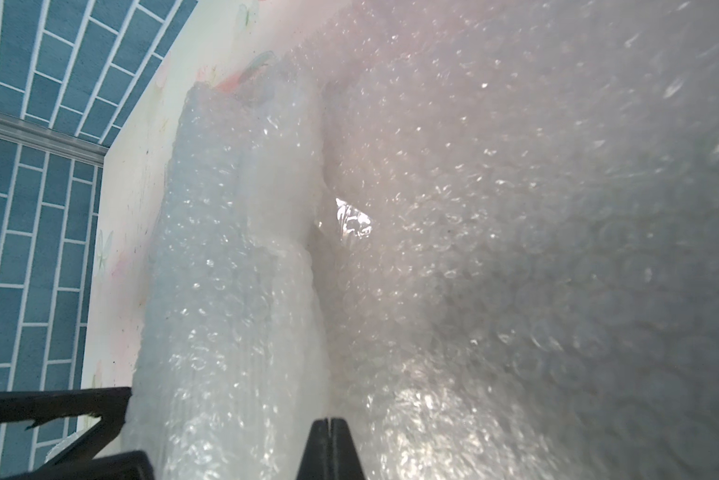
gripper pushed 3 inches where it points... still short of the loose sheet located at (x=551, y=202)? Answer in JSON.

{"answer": false}

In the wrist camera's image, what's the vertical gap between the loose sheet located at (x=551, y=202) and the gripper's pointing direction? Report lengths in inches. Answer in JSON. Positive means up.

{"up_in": 2.0}

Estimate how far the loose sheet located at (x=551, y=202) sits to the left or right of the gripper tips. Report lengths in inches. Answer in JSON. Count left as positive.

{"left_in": -3.1}

